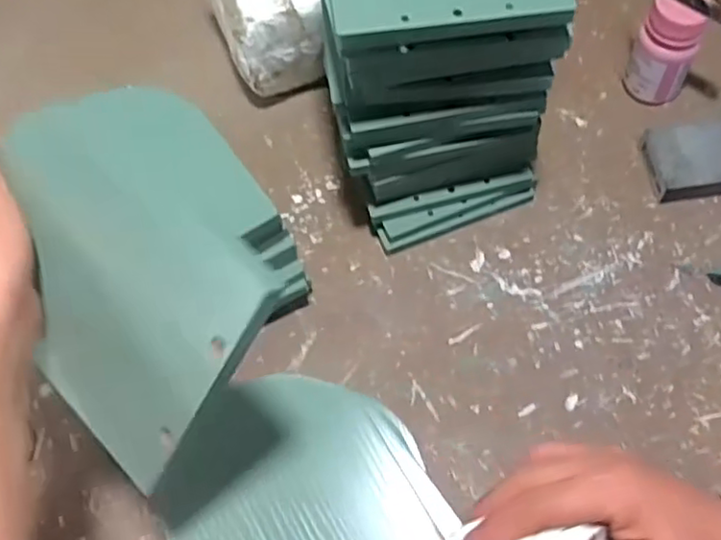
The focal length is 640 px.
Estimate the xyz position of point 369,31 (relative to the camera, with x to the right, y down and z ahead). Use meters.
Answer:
(0.009, -0.142, 0.401)

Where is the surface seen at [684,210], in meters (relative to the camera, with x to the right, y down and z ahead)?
(0.309, -0.056, 0.576)

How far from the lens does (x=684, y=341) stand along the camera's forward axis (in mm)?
512

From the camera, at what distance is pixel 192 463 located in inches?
16.89

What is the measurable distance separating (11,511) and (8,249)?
123mm

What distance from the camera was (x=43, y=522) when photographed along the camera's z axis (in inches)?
19.86

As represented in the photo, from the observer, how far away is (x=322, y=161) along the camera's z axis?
0.639 m

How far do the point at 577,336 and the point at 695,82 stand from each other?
0.321m

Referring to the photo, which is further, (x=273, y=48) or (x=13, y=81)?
(x=13, y=81)

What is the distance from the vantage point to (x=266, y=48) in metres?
0.610

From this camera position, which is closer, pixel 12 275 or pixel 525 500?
pixel 525 500

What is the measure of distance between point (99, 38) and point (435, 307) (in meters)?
0.463

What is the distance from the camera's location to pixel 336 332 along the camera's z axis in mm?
551

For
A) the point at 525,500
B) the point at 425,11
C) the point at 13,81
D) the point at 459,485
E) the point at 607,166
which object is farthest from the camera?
the point at 13,81

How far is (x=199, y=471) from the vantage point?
428 mm

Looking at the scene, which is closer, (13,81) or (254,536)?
(254,536)

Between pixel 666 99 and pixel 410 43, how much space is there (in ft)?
1.111

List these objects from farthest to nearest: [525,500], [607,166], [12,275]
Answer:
[607,166]
[12,275]
[525,500]

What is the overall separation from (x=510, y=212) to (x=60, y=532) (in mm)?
452

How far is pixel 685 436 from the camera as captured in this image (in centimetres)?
47.2

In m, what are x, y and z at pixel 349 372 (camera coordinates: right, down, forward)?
(-0.005, 0.086, 0.528)

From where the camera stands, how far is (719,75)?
65.7 cm

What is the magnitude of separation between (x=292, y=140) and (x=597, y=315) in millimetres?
339
